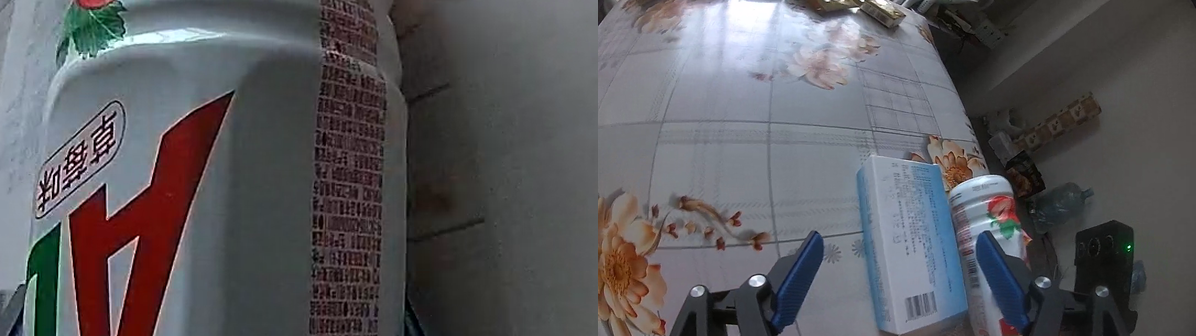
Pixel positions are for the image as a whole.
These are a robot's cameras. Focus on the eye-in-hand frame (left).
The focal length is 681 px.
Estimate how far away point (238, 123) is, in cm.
8.5
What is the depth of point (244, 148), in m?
0.084
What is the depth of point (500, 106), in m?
0.118
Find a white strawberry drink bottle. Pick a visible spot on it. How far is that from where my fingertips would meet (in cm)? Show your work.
Where the fingertips would meet: pixel (227, 322), depth ≈ 12.9 cm
White strawberry drink bottle: pixel (215, 246), depth ≈ 8.1 cm
Forward = object depth - fingertip depth = 8.1 - 12.9 = -4.8 cm
Right of the fingertips ≈ -0.2 cm
Down from the fingertips ≈ -2.3 cm
Straight-line distance = √(forward² + right² + down²) = √((-4.8)² + (-0.2)² + (-2.3)²) = 5.3 cm
